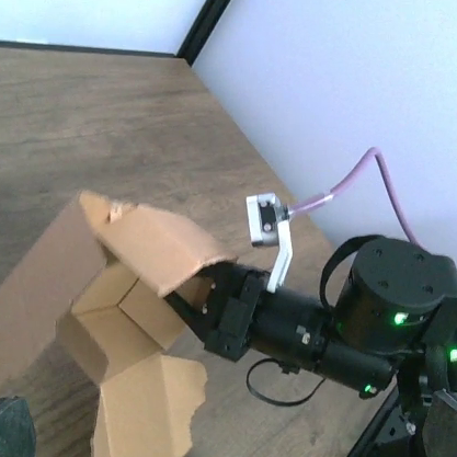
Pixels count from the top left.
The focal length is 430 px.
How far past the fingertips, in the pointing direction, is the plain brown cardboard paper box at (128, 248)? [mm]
144
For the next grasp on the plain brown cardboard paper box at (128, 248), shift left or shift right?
left
